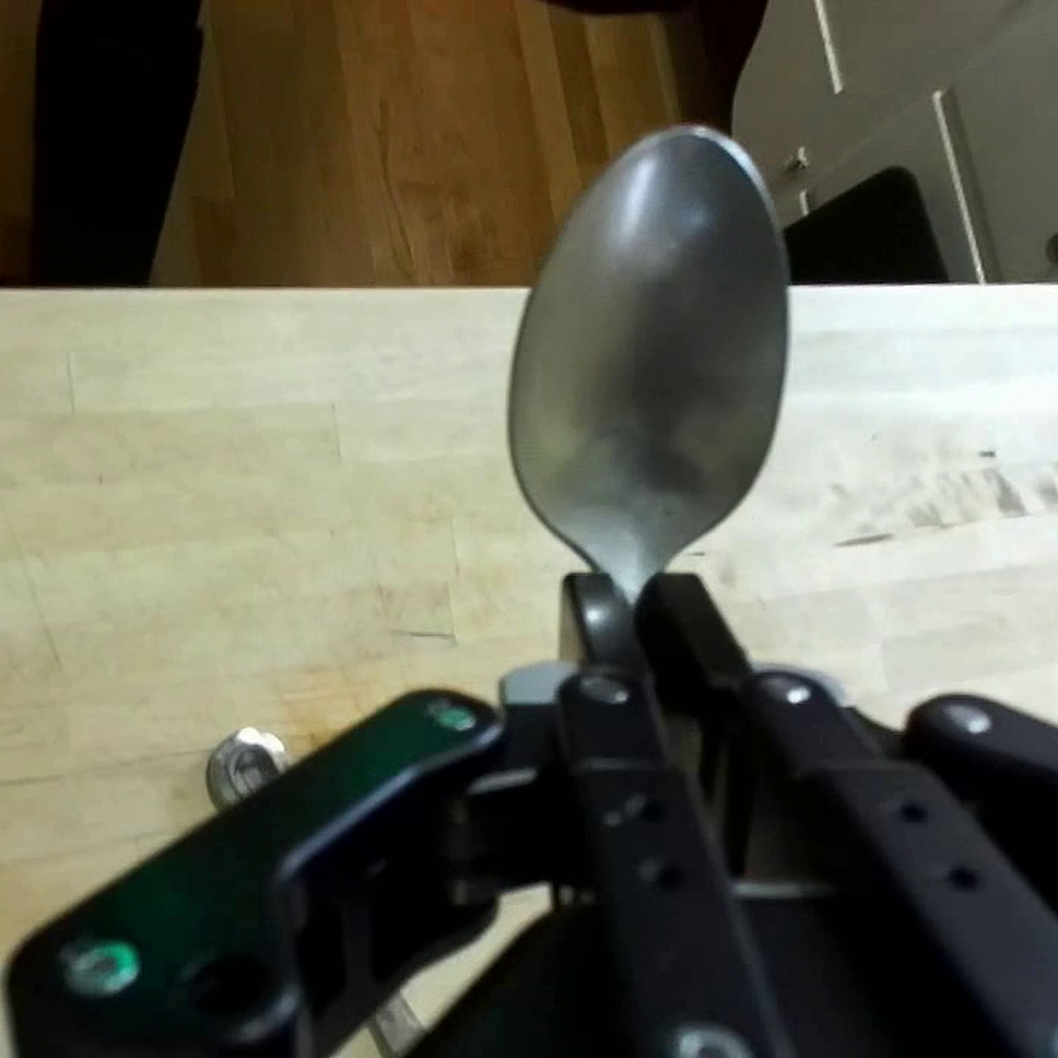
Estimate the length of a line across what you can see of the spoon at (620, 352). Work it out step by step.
Actual size ≈ 4.4 cm
Endpoints: (519, 330), (783, 389)
Size in pixels = √((783 - 519)² + (389 - 330)²) = 271 px
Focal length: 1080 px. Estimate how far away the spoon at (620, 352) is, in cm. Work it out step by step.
Depth = focal length × actual size / size in pixels = 1080 × 4.4 / 271 = 17.5 cm
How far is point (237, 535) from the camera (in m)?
0.376
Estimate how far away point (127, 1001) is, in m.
0.081
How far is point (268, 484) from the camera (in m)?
0.383
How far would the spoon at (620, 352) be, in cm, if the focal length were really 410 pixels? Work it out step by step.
Depth = focal length × actual size / size in pixels = 410 × 4.4 / 271 = 6.7 cm
